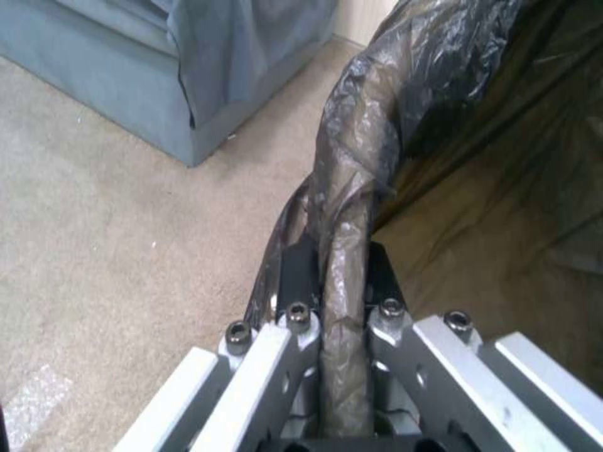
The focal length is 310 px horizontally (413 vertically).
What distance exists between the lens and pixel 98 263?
477mm

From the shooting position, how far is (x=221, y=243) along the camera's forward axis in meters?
0.540

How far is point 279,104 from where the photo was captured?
818 millimetres

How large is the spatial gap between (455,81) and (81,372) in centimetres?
47.3

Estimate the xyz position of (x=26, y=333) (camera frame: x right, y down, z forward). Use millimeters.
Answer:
(-365, 105, 403)

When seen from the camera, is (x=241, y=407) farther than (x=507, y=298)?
No

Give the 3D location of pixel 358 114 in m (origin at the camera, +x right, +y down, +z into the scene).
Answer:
(0.022, -0.033, 0.117)

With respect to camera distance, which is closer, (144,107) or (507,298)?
(507,298)

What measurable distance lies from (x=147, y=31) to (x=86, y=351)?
34.8cm

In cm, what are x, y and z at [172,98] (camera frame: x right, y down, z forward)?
(-22.7, -17.2, 53.9)

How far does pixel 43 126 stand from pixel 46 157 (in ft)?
0.267

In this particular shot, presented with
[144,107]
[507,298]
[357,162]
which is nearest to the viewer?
[357,162]

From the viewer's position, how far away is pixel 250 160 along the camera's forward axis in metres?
0.675

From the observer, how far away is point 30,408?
0.360m

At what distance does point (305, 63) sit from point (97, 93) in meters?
0.577

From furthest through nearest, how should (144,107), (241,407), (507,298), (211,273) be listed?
(144,107) → (211,273) → (507,298) → (241,407)

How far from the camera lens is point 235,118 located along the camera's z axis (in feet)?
2.285

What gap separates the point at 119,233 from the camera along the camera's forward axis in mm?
514

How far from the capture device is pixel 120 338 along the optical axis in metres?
0.422

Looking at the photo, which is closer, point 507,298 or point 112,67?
point 507,298

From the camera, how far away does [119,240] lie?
506 mm

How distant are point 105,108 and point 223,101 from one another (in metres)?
0.308

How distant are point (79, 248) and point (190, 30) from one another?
312mm
